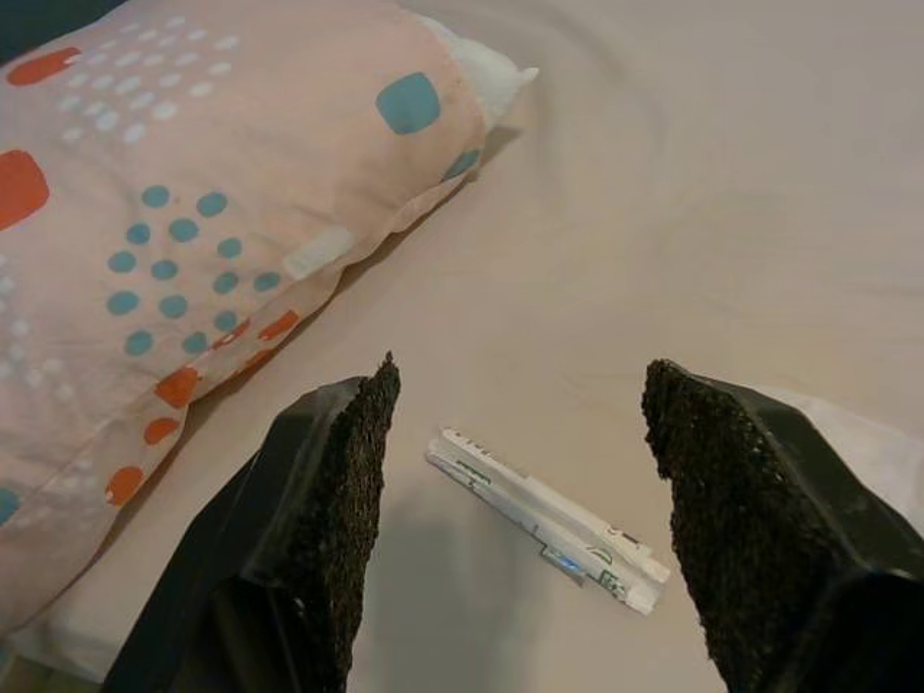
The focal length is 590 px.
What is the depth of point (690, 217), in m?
0.397
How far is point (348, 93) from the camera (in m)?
0.374
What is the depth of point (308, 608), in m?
0.063
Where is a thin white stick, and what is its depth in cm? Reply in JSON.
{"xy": [549, 521], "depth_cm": 30.9}
